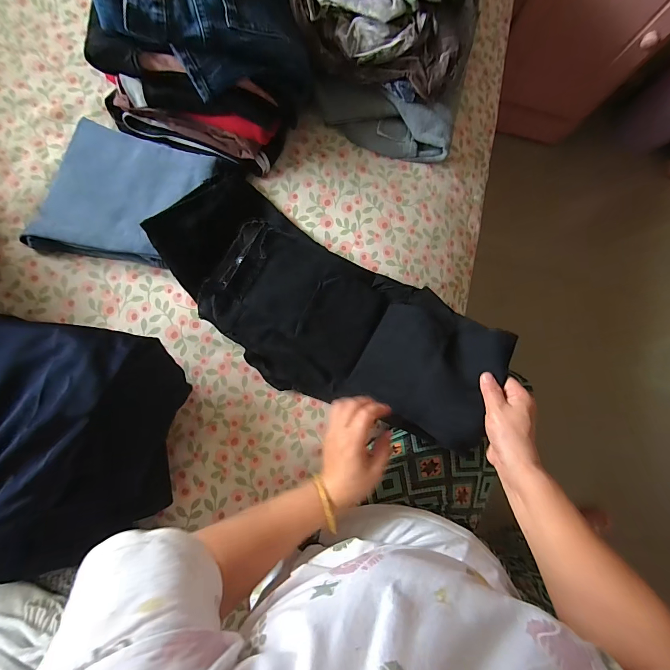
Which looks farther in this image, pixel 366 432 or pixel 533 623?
pixel 366 432

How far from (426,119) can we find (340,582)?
24.96 inches

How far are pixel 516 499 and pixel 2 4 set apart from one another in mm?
1018

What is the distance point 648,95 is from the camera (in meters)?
0.952

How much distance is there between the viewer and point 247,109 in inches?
18.75

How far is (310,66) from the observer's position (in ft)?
1.651

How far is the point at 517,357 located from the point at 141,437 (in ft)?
7.110

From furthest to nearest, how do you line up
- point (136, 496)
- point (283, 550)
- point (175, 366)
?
point (175, 366) → point (136, 496) → point (283, 550)

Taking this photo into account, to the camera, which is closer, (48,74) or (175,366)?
(175,366)

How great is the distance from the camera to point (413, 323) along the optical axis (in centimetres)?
49.7

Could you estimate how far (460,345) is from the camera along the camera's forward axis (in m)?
0.484

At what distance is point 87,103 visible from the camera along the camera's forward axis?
0.544m

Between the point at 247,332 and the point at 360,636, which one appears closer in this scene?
the point at 360,636

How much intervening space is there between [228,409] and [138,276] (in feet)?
0.811

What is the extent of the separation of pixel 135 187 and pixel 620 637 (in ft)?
2.448

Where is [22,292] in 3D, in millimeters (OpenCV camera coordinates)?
(-454, -61, 492)

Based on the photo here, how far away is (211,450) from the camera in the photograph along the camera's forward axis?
1.645 feet

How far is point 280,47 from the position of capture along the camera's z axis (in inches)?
17.29

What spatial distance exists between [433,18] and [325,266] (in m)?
0.396

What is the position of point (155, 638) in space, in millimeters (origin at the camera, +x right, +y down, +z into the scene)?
(-95, 161, 179)

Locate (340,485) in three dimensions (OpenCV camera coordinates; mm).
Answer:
(6, 165, 371)

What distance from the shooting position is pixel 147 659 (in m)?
0.167

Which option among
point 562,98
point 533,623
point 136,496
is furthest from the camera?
point 562,98
